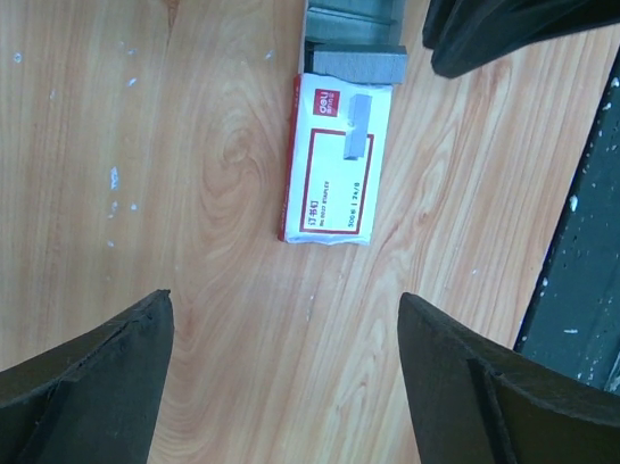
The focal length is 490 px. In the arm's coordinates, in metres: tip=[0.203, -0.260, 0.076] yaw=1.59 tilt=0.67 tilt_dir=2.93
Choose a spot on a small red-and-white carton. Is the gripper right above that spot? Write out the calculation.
Small red-and-white carton: pixel (341, 109)
Spot straight below the gripper: (256, 247)
Gap right in the image ≈ 0.032 m
Gap up in the image ≈ 0.058 m
Image right, in the arm's axes = (cos(yaw), sin(yaw)) = (cos(1.59), sin(1.59)) = (-0.019, 1.000)
Image up, in the arm's axes = (-sin(yaw), cos(yaw)) = (-1.000, -0.019)
Move = gap right × image right + gap up × image up = 0.032 × (-0.019, 1.000) + 0.058 × (-1.000, -0.019) = (-0.059, 0.031) m
Target = tip + move = (0.203, -0.260) + (-0.059, 0.031) = (0.144, -0.229) m
Length of the move = √((-0.059)² + 0.031²) = 0.067 m
Lined up (within 0.02 m)? 0.067 ≥ 0.02, so no
